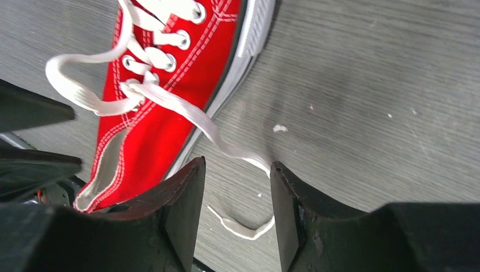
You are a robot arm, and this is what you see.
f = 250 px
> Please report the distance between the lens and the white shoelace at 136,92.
15.1 centimeters
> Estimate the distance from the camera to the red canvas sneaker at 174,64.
14.0 centimeters
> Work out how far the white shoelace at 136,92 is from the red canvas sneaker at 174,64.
3.2 centimeters
